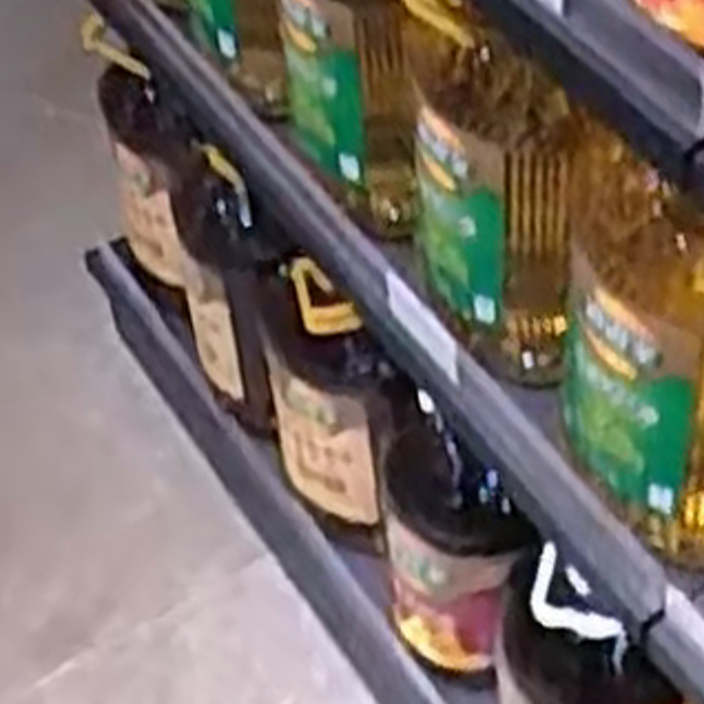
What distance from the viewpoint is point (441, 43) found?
114.1 cm

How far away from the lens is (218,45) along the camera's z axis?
1.485m

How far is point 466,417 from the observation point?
4.188 feet

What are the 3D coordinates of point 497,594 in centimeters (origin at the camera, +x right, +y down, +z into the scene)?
(11.9, 19.7, 138.1)

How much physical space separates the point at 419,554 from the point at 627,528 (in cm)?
27.3

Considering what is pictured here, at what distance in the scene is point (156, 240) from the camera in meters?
1.793

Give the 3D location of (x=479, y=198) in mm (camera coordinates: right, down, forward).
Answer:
(85, -102, 1110)

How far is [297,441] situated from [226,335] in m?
0.169

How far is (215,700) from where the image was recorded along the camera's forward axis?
1.882 metres

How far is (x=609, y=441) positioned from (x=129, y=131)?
2.594ft

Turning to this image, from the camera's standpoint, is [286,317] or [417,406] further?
[286,317]

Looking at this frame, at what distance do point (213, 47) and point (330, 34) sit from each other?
0.297 metres

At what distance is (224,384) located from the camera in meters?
1.728

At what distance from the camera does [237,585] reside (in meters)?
1.849

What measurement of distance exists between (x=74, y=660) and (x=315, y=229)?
1.864 ft

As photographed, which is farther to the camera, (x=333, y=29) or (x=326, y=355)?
(x=326, y=355)

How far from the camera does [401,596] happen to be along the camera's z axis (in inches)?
56.43

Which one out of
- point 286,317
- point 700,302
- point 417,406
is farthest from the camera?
point 286,317

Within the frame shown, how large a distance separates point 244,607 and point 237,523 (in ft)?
0.306

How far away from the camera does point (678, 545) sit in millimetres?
1098

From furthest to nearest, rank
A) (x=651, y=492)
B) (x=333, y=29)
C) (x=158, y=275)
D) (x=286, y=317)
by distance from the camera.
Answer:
(x=158, y=275) → (x=286, y=317) → (x=333, y=29) → (x=651, y=492)

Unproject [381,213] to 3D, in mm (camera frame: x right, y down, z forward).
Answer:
(23, -109, 1325)

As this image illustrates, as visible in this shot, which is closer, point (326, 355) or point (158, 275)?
point (326, 355)
